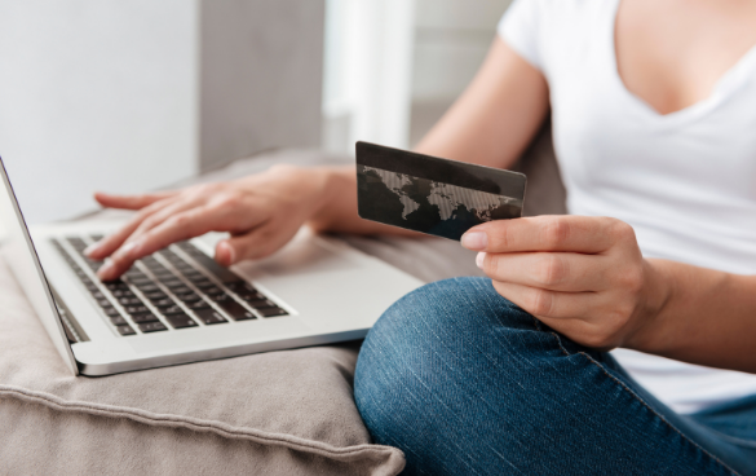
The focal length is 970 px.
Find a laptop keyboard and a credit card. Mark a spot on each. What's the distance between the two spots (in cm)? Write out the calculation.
Laptop keyboard: at (171, 290), depth ~ 62.8 cm
Credit card: at (433, 192), depth ~ 48.0 cm
Offset across the image ~ 17.0 cm
Depth offset = 62.8 - 48.0 = 14.8 cm
Distance = sqrt(offset across the image**2 + depth offset**2) = sqrt(17.0**2 + 14.8**2) = 22.5 cm
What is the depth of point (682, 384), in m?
0.66
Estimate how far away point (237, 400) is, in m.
0.50
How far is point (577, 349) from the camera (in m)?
0.50
